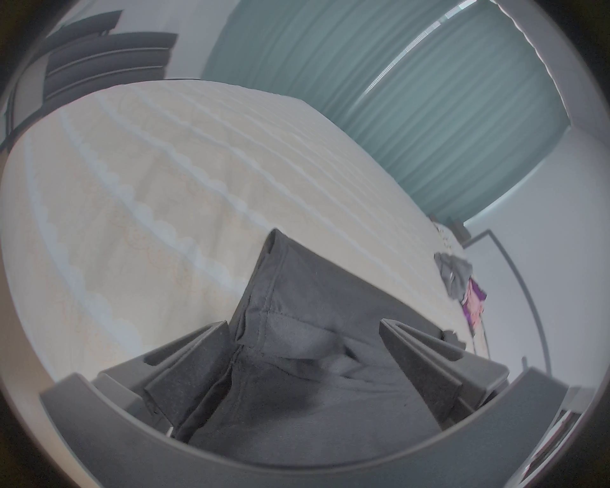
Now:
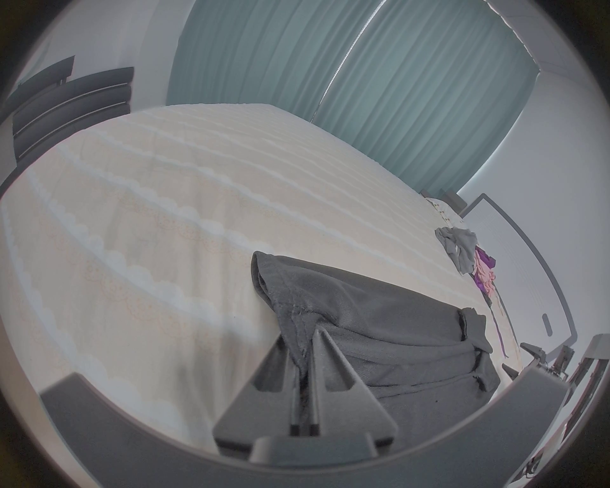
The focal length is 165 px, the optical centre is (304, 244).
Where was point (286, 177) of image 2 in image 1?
[307, 173]
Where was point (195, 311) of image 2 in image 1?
[210, 271]
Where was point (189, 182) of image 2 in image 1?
[221, 159]
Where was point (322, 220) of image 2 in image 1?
[333, 220]
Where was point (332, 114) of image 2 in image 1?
[359, 123]
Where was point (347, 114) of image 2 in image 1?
[374, 125]
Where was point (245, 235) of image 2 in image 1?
[264, 217]
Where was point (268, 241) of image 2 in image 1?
[284, 226]
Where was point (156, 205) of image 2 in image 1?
[189, 172]
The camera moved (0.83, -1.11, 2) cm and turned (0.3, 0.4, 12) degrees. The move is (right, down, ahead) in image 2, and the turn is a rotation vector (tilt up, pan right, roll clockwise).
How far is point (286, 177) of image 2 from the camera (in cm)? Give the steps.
Match in image 1: (307, 173)
Lens distortion: small
With the camera's turn undone = (307, 173) rotated by (-0.3, -0.4, -12) degrees = (291, 175)
Shift in x = 291 − 286 = 5 px, too small to triangulate
Depth by eye ≈ 28.0 cm
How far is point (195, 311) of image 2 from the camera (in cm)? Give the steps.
Match in image 1: (210, 271)
Lens distortion: too large to triangulate
Depth by eye ≈ 10.1 cm
